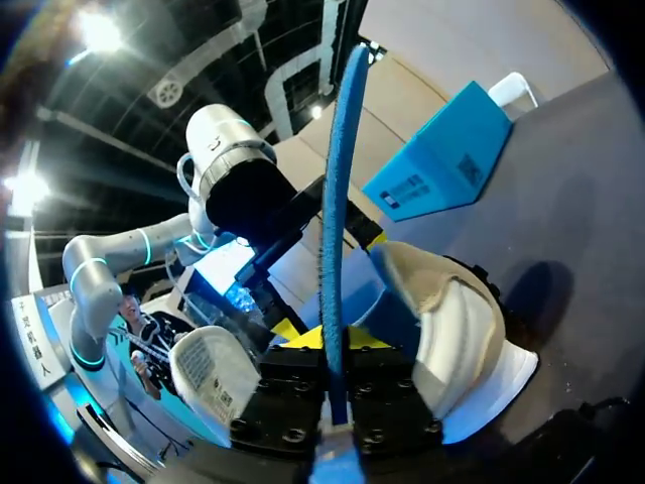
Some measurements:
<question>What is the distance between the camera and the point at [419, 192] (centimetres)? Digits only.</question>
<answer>39.2</answer>
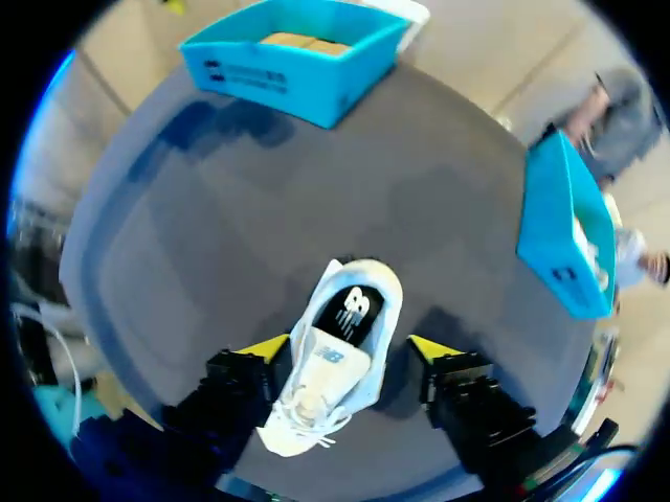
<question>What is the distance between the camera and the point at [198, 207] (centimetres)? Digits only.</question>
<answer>27.6</answer>
